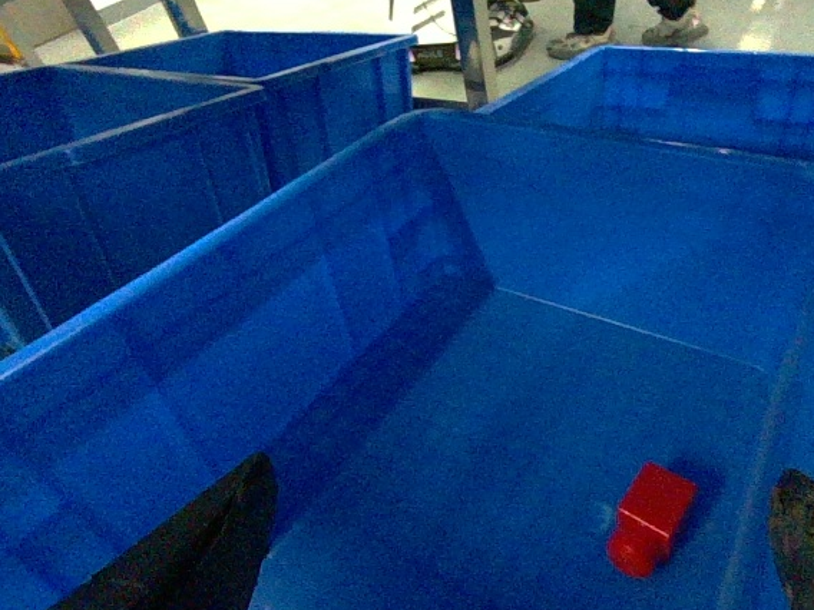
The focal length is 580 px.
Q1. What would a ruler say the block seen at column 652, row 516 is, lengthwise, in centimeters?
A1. approx. 6.1cm

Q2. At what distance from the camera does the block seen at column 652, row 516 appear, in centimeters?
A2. approx. 30.1cm

